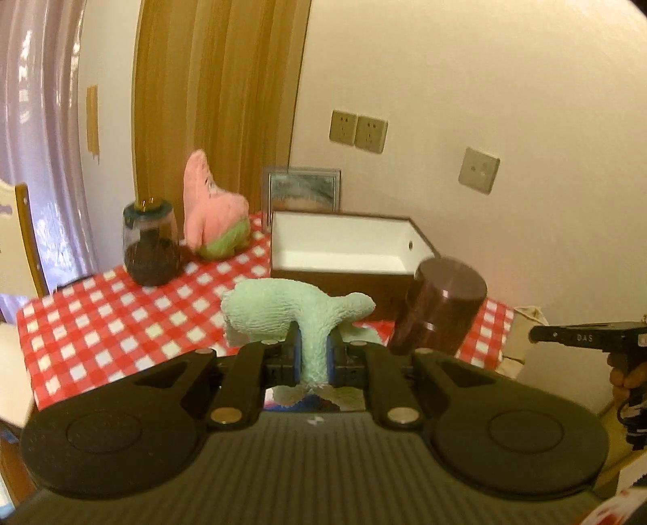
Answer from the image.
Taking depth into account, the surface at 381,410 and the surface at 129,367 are 0.459m apart.
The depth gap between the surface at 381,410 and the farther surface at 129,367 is 0.320m.
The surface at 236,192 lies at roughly 0.803m from the camera.
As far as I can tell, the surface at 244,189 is 0.825m from the camera.
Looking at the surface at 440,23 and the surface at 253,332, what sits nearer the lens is the surface at 253,332.
